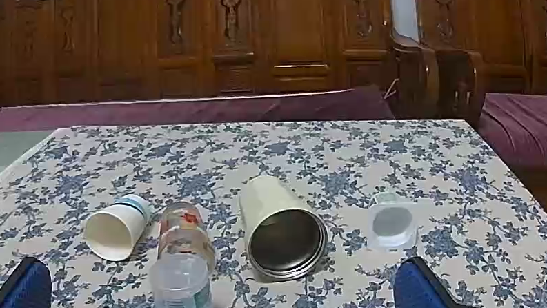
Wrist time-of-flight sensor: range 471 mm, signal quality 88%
Input: Of the white paper cup seen at x=116, y=228 and the translucent plastic cup seen at x=184, y=299, which lies nearer to the camera?
Output: From the camera's viewpoint, the closer of the white paper cup seen at x=116, y=228 and the translucent plastic cup seen at x=184, y=299 is the translucent plastic cup.
Input: Ignore everything else; how wide is the white paper cup seen at x=116, y=228? A rough figure will do.
Output: The span of the white paper cup seen at x=116, y=228 from edge to edge is 6cm.
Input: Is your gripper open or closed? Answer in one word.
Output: Open
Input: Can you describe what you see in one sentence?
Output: Several cups and clear plastic containers, including a cream tumbler lying on its side, are on a surface with a blue floral pattern, with carved wooden seating and purple cushions behind it.
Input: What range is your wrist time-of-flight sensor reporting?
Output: It reads 471 mm.
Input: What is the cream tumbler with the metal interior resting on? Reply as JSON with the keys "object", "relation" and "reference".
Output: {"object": "cream tumbler", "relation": "on", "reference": "floral tablecloth"}
